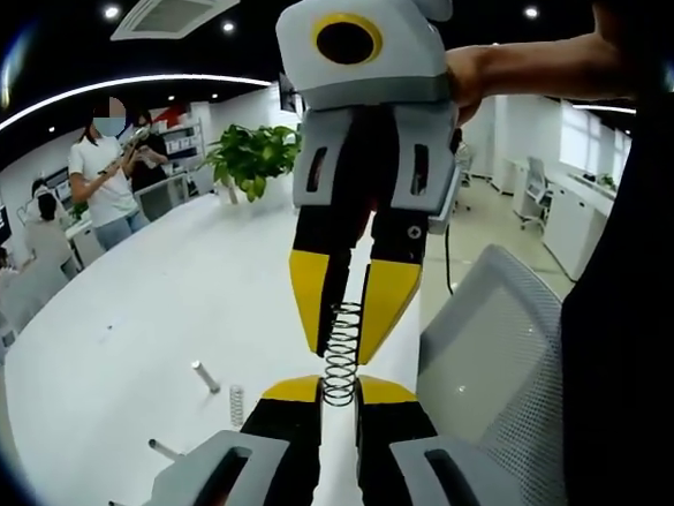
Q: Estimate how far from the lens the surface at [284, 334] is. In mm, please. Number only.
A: 341
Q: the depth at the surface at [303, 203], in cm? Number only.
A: 11.6
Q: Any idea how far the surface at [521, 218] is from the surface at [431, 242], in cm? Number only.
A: 185.6
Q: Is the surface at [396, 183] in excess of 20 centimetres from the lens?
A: No
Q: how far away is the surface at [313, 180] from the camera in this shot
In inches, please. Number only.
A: 4.6
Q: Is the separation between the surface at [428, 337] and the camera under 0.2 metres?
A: No
